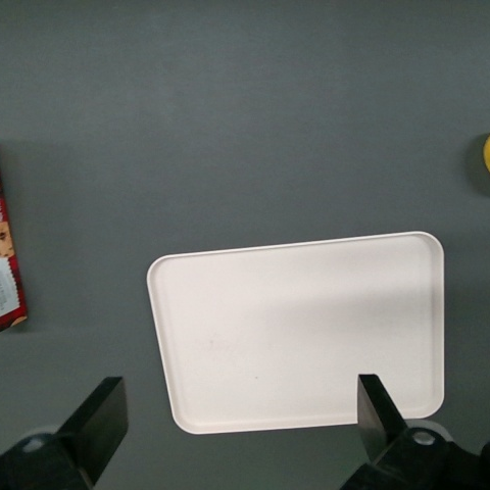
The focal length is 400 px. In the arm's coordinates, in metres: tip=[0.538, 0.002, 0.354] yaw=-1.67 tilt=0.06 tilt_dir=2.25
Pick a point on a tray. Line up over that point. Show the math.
Tray: pixel (268, 331)
Where the gripper would land: (268, 233)
Gap right in the image: about -0.001 m
Gap up in the image: about -0.135 m
Image right, in the arm's axes = (cos(yaw), sin(yaw)) = (cos(-1.67), sin(-1.67)) = (-0.099, -0.995)
Image up, in the arm's axes = (-sin(yaw), cos(yaw)) = (0.995, -0.099)
Move = gap right * image right + gap up * image up = -0.001 * (-0.099, -0.995) + (-0.135) * (0.995, -0.099) = (-0.134, 0.014) m
Goal = tip + move = (0.538, 0.002) + (-0.134, 0.014) = (0.404, 0.016) m
Distance to move = sqrt((-0.134)^2 + 0.014^2) = 0.135 m
Lined up already (within 0.02 m)? 0.135 >= 0.02, so no
